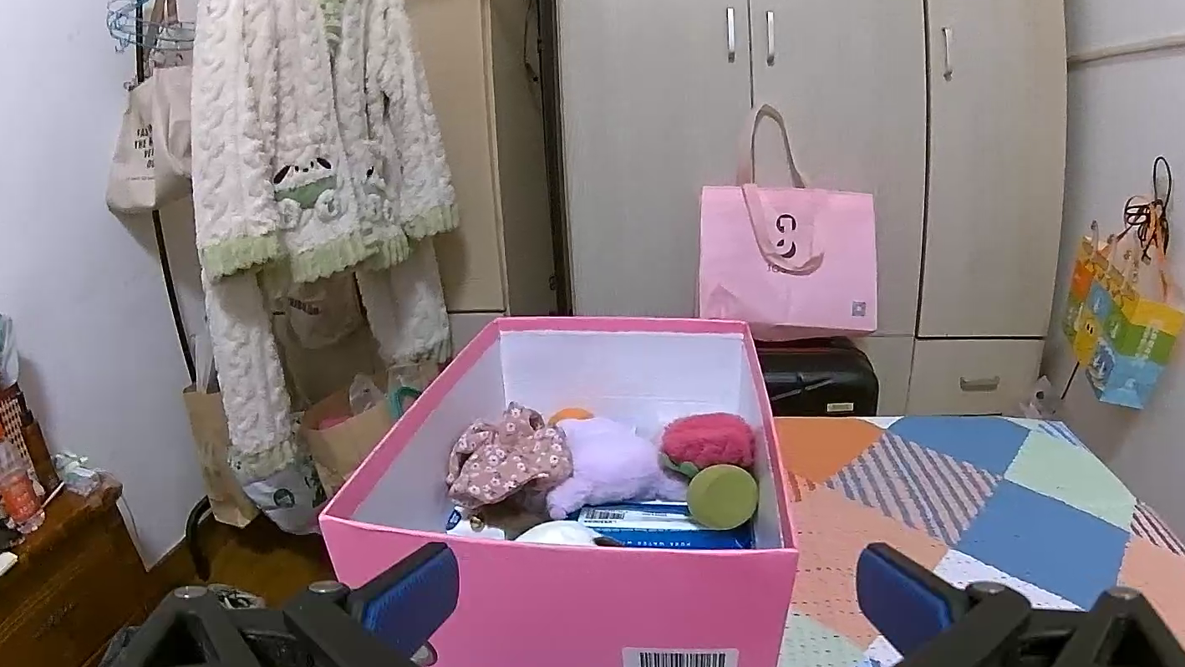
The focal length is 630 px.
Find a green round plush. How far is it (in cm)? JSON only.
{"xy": [724, 492], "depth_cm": 37.4}
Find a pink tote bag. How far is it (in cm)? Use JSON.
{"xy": [785, 258], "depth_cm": 105.6}
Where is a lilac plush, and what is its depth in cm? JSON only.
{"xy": [617, 465], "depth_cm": 40.4}
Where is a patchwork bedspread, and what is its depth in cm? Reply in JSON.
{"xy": [1003, 500], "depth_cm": 43.6}
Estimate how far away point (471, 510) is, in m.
0.39
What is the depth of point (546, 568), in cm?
23.7
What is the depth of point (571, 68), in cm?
103.2
